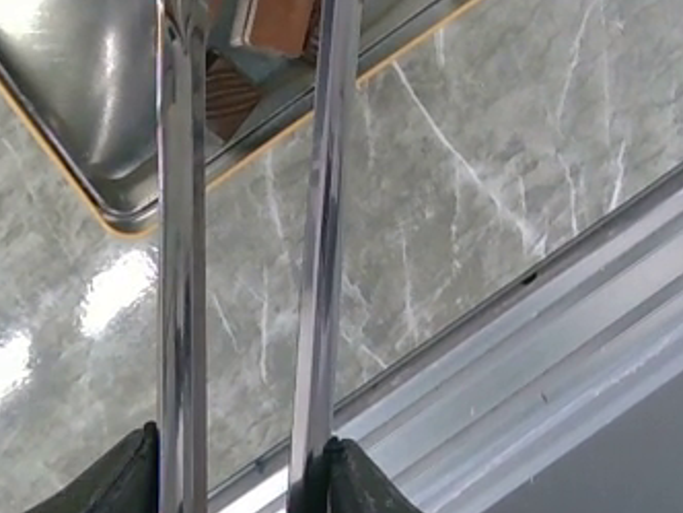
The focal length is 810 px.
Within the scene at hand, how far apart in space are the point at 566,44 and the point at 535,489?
0.713 ft

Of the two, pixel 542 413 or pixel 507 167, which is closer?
pixel 507 167

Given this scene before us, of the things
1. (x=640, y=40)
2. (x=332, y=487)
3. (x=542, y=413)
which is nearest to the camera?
(x=332, y=487)

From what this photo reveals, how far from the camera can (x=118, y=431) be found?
1.124 feet

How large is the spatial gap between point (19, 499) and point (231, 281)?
0.135 m

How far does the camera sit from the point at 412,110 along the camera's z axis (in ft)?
1.158

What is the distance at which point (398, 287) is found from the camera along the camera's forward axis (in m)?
0.369

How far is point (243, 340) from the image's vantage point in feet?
1.154

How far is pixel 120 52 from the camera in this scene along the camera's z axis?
0.307 meters

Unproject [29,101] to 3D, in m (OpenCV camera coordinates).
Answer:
(-0.115, -0.057, 0.298)

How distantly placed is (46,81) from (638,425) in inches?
13.09

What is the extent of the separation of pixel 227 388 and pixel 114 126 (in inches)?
4.81

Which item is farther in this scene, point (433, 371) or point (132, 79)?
point (433, 371)

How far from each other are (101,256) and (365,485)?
0.238 metres

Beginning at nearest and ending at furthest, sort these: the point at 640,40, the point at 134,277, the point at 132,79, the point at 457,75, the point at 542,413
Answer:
the point at 132,79, the point at 134,277, the point at 457,75, the point at 640,40, the point at 542,413

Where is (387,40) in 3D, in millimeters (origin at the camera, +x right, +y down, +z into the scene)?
(18, -86, 340)

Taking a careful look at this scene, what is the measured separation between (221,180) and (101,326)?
7.9 cm

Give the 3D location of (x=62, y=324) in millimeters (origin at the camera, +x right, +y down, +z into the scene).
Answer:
(-116, 28, 325)

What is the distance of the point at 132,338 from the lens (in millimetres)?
336

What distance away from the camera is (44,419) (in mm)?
331

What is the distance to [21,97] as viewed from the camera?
29.6 centimetres

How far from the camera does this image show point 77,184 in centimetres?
30.1

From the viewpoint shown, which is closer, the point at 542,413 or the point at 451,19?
the point at 451,19
